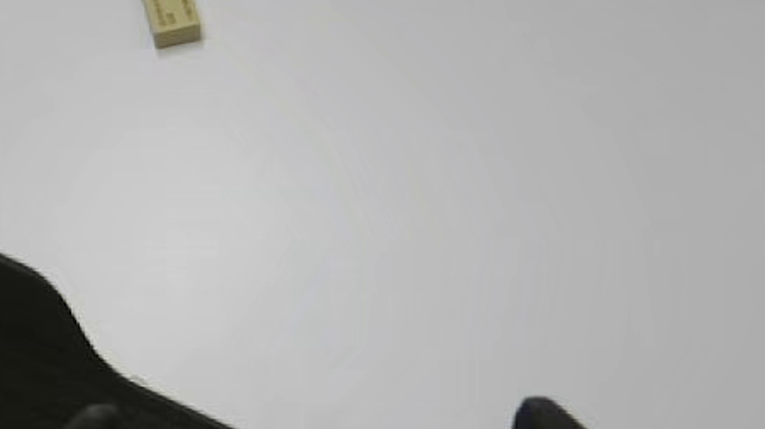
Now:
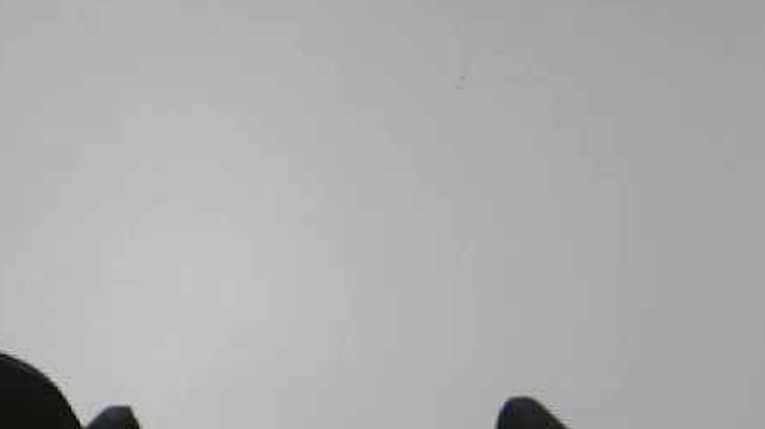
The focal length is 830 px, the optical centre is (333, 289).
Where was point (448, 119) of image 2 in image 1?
[457, 33]
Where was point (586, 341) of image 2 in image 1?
[585, 262]
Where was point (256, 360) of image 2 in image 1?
[257, 271]
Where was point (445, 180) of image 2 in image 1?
[451, 96]
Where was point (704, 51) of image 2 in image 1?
out of view
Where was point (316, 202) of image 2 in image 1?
[320, 115]
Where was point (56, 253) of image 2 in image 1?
[57, 158]
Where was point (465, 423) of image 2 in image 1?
[462, 338]
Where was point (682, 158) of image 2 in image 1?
[693, 81]
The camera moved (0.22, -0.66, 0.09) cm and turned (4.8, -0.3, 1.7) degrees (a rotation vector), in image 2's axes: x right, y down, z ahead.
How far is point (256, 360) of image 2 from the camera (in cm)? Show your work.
Match in image 1: (257, 271)
Lens distortion: small
Corrected for the turn = (257, 271) rotated by (-4.8, 0.3, -1.7) degrees = (262, 343)
Parallax in y = 343 - 360 = -17 px
Pixels from centre = 343 - 289 = 54 px
Depth = (focal length × move down - pixels from centre × move ahead) / parallax = (830 × (-0.66) - 54 × 0.09) / (-17) = (-547.8 - 4.86) / (-17) = -552.66 / (-17) = 32.5 cm
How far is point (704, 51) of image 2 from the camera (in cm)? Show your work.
Match in image 1: out of view, so can't triangulate
Depth by eye ≈ 40.8 cm
